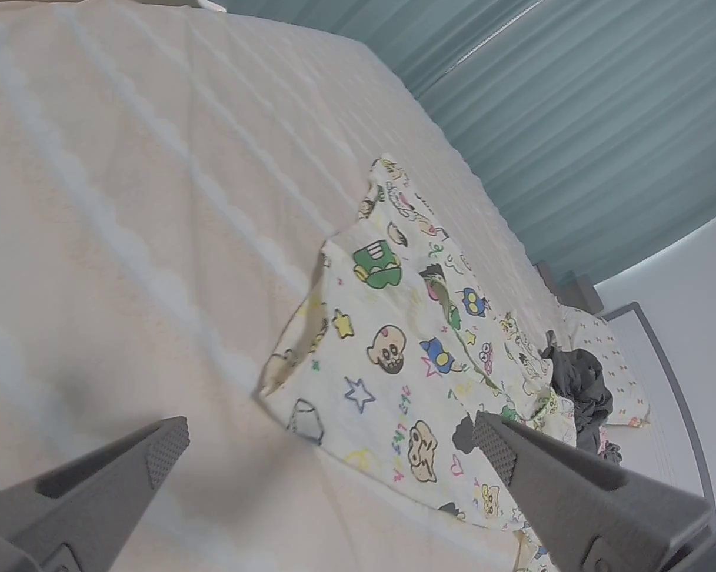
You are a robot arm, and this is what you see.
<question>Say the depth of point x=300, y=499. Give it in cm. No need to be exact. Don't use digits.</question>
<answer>fourteen centimetres</answer>
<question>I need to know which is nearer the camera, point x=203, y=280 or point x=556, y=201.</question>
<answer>point x=203, y=280</answer>
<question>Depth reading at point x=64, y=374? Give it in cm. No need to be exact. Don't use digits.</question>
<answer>nine centimetres</answer>
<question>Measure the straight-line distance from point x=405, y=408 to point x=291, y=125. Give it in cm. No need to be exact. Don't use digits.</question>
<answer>thirty centimetres</answer>
